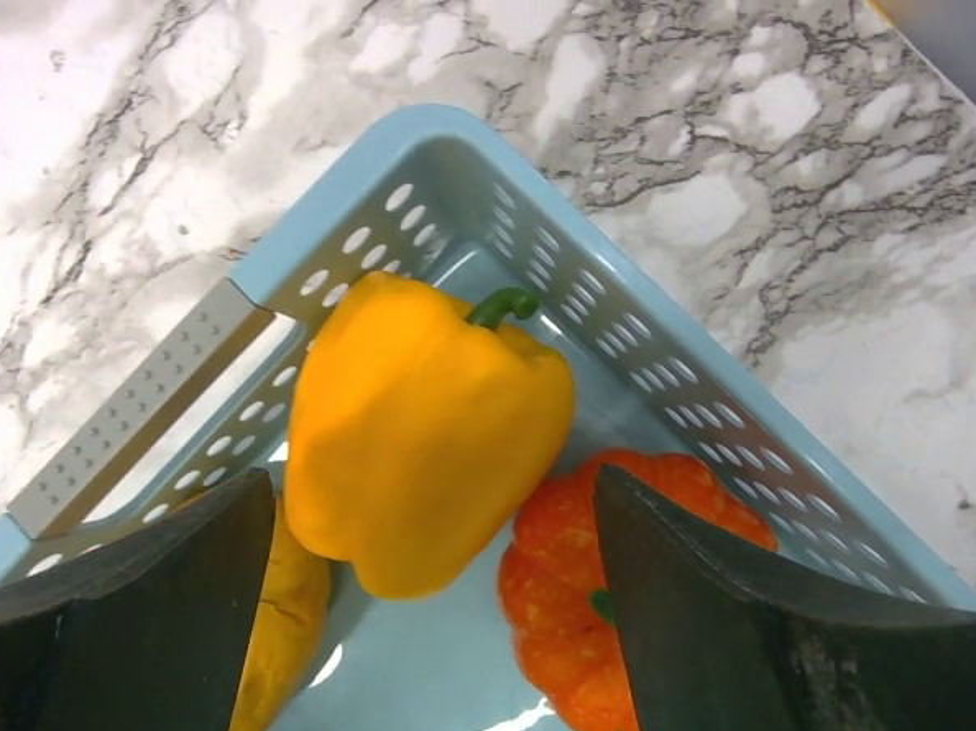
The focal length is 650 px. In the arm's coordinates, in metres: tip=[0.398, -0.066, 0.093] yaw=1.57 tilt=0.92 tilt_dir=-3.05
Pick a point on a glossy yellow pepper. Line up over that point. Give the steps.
Glossy yellow pepper: pixel (429, 419)
Spot straight below the gripper: (437, 479)
Offset right in the image ≈ -0.001 m
Offset up in the image ≈ 0.015 m
Image right, in the arm's axes = (cos(yaw), sin(yaw)) = (cos(1.57), sin(1.57)) = (0.001, 1.000)
Image up, in the arm's axes = (-sin(yaw), cos(yaw)) = (-1.000, 0.001)
Move = offset right * image right + offset up * image up = -0.001 * (0.001, 1.000) + 0.015 * (-1.000, 0.001) = (-0.015, -0.001) m
Goal = tip + move = (0.398, -0.066) + (-0.015, -0.001) = (0.383, -0.067) m
Distance to move = sqrt((-0.015)^2 + (-0.001)^2) = 0.015 m
Lined up before the move (within 0.02 m)? 0.015 < 0.02, so yes
